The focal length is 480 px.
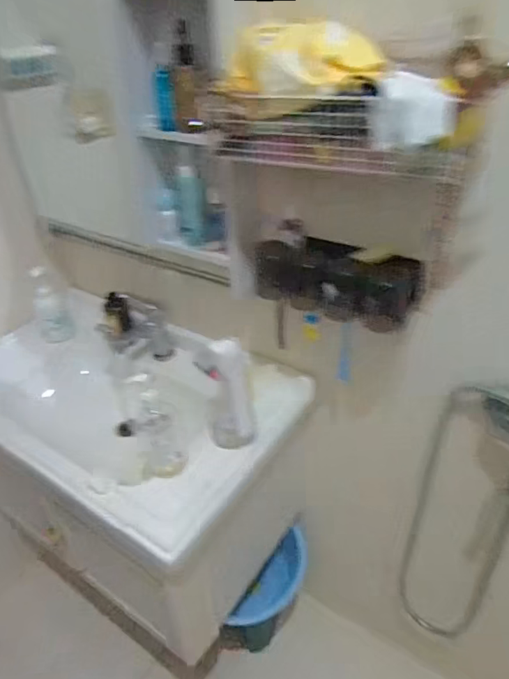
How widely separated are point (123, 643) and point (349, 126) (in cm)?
139.6

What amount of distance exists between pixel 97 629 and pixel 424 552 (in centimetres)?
91.8

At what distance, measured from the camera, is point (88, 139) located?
47.58 inches

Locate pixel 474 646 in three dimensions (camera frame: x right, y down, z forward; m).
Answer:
(0.535, 0.746, 1.170)

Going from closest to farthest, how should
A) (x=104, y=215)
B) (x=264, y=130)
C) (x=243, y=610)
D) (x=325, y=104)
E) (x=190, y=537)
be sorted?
(x=325, y=104) → (x=264, y=130) → (x=190, y=537) → (x=243, y=610) → (x=104, y=215)

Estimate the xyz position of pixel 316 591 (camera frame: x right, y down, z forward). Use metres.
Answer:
(0.169, 0.684, 1.307)

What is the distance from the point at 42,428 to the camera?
116.7cm

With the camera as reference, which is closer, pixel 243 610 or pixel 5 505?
pixel 243 610

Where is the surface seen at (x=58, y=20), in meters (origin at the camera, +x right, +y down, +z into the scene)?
(-0.436, -0.708, 1.069)

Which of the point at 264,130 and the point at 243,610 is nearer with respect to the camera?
the point at 264,130

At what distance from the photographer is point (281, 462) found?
1324 millimetres

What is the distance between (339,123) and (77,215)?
84.2cm

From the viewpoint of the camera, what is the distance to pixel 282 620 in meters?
1.30

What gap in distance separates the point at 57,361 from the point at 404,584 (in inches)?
38.82

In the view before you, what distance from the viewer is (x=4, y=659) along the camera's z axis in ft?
4.14

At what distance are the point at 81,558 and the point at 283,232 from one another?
826 mm

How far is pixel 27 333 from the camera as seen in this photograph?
1194 mm

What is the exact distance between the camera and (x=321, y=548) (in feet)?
4.25

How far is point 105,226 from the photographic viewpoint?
4.128ft

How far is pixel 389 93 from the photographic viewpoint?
1.711 feet

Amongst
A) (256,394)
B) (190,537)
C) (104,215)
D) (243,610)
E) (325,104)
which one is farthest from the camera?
(104,215)

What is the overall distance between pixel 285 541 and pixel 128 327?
65.9 cm

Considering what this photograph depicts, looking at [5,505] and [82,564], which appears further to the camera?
[5,505]
